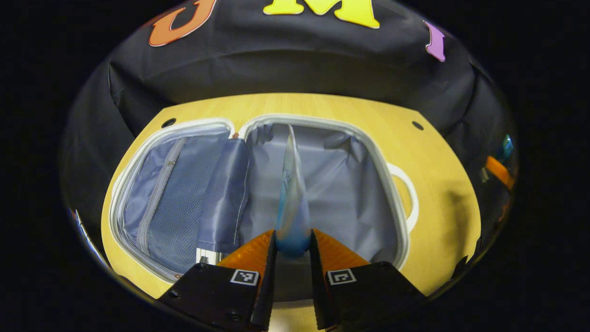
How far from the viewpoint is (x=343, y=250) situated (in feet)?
0.31

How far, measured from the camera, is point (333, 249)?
0.10 m

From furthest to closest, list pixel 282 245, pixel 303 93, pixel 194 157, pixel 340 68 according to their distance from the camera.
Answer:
pixel 303 93, pixel 340 68, pixel 194 157, pixel 282 245

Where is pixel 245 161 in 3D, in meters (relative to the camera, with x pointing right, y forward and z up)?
(-0.067, 0.202, 0.006)

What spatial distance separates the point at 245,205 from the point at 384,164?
0.20 m

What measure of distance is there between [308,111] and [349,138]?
0.625 ft

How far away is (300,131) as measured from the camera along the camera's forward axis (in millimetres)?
255

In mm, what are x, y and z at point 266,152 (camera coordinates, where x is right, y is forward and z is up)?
(-49, 259, 26)

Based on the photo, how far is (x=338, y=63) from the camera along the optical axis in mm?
345

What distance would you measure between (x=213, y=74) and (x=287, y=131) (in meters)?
0.35

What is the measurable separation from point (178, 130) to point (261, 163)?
17.8 cm

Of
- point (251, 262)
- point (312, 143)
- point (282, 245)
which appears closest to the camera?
point (251, 262)

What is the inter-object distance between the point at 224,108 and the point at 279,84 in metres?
0.18

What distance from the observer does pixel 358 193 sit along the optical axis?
0.712ft

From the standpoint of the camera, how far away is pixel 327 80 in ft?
1.32

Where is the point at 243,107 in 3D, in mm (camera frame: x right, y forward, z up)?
(-142, 379, 182)

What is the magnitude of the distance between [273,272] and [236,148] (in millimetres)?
165

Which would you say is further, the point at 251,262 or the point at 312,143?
the point at 312,143

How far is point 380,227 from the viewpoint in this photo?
160 millimetres

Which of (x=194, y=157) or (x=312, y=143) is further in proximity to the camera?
(x=312, y=143)

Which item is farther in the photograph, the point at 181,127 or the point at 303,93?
the point at 303,93

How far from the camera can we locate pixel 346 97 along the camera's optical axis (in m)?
0.46

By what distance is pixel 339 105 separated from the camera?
42.0 centimetres
